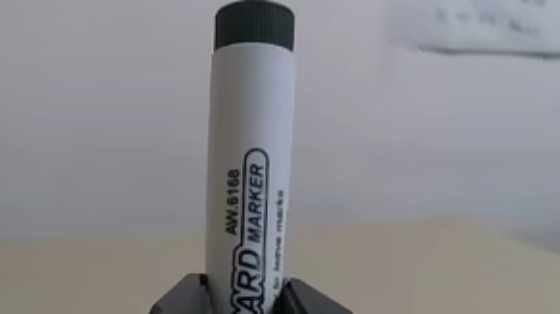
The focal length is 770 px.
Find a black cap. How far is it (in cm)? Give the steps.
Pixel: (245, 22)
Opposite edges: (216, 24), (293, 26)
Span in the image = sqrt((293 - 216)**2 + (26 - 24)**2) = 77 px
Real span ~ 1.2 cm
Depth = focal length * real span / span in the image = 770 * 1.2 / 77 = 12.0 cm
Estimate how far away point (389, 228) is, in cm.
104.9
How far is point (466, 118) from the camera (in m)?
1.396
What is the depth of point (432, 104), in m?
1.358
